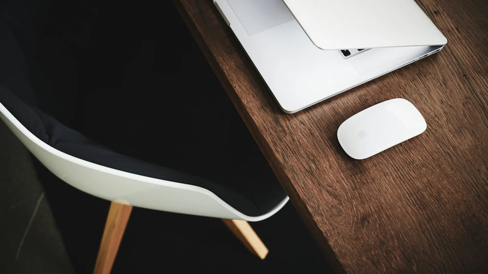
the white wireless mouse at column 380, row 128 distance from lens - 649 mm
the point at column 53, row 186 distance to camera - 1153 mm
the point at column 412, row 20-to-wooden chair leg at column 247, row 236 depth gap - 359 mm
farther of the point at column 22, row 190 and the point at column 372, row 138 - the point at column 22, row 190
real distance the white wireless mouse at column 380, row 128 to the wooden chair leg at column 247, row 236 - 480 mm
